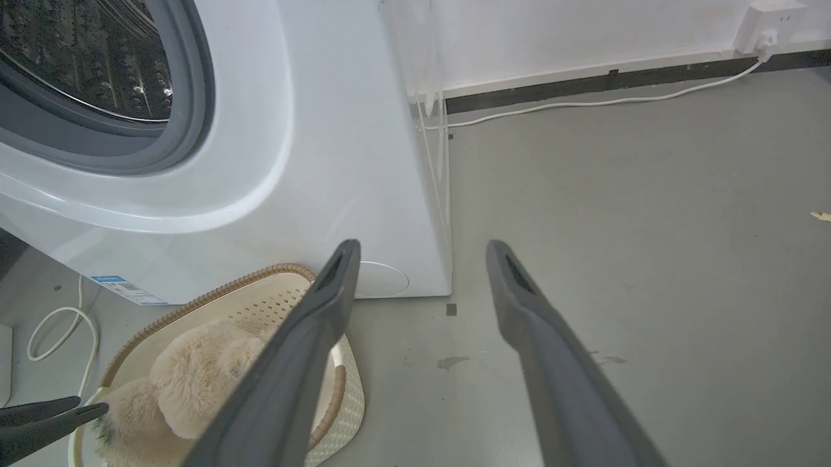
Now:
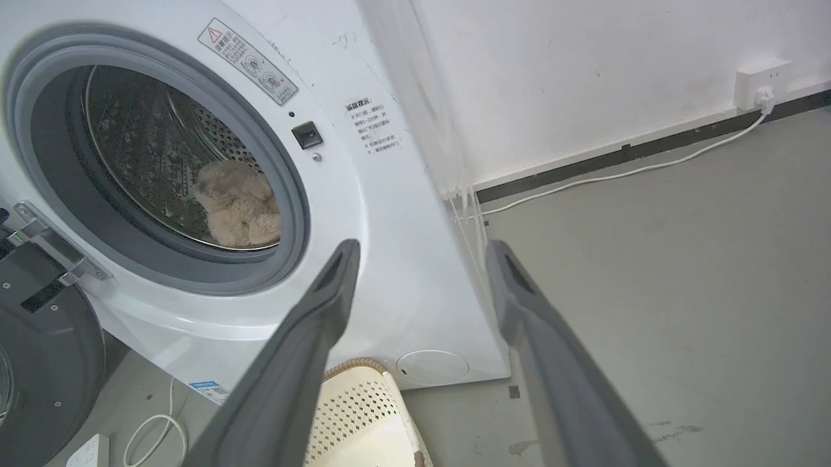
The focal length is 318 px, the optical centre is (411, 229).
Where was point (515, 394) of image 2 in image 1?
[452, 312]
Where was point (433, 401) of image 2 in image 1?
[367, 312]
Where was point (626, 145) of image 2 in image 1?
[614, 70]
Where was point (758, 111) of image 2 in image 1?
[754, 58]
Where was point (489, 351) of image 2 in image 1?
[433, 271]
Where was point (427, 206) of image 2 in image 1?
[374, 68]
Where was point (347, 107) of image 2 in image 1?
out of view
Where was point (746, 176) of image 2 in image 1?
[724, 125]
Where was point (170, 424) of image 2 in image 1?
[79, 318]
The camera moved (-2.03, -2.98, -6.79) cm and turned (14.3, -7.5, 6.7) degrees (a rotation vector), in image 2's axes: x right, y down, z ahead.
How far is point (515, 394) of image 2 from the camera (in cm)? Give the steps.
In image 1: (452, 312)
Lens distortion: small
Without the rotation = (452, 312) rotated by (-14.3, 7.5, -6.7) degrees = (518, 400)
Parallax in y = 400 − 394 = 6 px, too small to triangulate
Estimated depth ≈ 50.7 cm
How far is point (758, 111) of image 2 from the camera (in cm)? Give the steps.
In image 1: (754, 58)
Lens distortion: too large to triangulate
Estimated depth ≈ 69.6 cm
